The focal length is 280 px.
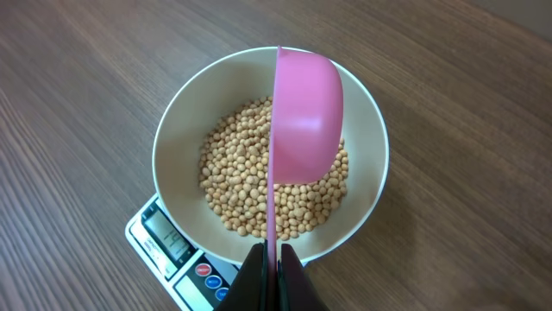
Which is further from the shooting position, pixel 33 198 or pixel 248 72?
pixel 33 198

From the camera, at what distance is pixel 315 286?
0.838 ft

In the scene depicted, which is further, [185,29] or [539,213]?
[185,29]

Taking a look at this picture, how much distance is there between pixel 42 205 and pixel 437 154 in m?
0.43

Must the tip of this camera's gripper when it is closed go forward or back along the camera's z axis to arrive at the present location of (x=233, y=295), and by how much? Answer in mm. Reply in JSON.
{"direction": "back", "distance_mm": 33}

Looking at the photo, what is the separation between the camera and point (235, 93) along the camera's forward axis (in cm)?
25.5

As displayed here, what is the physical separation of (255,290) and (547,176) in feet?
1.12

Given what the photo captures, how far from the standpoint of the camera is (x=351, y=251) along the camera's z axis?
10.35 inches

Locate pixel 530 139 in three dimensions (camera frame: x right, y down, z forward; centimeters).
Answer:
(26.6, -1.6, 28.6)

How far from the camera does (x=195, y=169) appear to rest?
24.6 centimetres

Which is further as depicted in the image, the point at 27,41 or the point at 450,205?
the point at 27,41

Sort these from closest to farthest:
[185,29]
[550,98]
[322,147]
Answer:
1. [322,147]
2. [550,98]
3. [185,29]

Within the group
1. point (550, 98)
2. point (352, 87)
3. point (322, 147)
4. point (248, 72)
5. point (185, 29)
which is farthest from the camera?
point (185, 29)

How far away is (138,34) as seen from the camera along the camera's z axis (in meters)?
0.39

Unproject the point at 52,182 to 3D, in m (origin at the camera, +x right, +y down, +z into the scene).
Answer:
(-0.254, 0.032, 0.318)

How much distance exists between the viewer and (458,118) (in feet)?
0.99

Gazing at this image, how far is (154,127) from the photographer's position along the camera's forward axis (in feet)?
1.08

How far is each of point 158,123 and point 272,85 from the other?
0.16 m

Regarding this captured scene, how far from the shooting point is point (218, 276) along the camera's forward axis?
0.25m

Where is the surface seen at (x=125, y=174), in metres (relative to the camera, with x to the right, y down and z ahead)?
(-0.166, 0.021, 0.313)

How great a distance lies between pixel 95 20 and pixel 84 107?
148mm

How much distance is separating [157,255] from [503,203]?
1.096 ft

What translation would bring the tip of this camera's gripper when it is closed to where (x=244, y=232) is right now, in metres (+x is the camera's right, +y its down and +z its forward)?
(-0.023, 0.029, 0.133)

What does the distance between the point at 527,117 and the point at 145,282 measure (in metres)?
0.43

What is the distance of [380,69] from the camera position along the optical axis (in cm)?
33.1

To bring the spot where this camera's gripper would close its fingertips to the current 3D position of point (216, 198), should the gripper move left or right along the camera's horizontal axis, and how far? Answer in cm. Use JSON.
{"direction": "left", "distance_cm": 4.8}

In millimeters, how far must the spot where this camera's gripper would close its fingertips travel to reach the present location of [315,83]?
65
